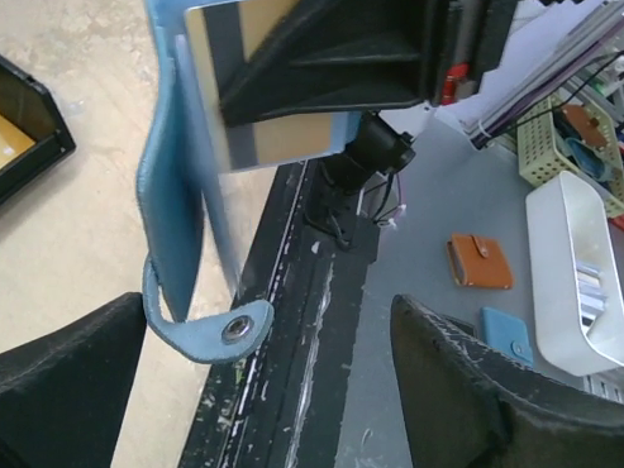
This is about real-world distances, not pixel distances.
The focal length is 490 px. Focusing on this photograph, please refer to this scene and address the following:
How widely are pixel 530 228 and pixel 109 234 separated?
2.234ft

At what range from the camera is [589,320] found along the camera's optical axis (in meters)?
0.75

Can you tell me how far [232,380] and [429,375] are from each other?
410mm

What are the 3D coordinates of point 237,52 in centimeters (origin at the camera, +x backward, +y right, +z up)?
(-17.6, -2.7, 6.6)

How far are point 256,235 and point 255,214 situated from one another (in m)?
0.03

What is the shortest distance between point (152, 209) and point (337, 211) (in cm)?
53.4

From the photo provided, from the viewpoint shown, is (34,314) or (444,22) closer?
(444,22)

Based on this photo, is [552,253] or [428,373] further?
[552,253]

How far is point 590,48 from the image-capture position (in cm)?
73.7

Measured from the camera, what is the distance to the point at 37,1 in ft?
1.90

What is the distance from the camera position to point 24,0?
57.0 cm

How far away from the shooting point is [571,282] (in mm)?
718

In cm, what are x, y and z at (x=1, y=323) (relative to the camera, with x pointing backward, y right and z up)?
(-40.7, -26.3, -7.6)

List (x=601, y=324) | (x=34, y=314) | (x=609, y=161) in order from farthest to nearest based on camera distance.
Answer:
(x=609, y=161), (x=601, y=324), (x=34, y=314)

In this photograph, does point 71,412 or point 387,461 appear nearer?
point 71,412

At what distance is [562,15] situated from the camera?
0.74m

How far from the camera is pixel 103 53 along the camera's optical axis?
0.59 m

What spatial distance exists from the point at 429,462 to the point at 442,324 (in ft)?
0.10

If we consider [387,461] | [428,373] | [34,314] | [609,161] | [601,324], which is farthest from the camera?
[609,161]

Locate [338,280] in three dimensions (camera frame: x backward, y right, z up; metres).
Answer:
(-0.603, 0.032, -0.056)

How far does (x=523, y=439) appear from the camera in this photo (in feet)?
0.22

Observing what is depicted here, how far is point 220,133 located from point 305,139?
40mm

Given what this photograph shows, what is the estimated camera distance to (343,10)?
16.8 centimetres
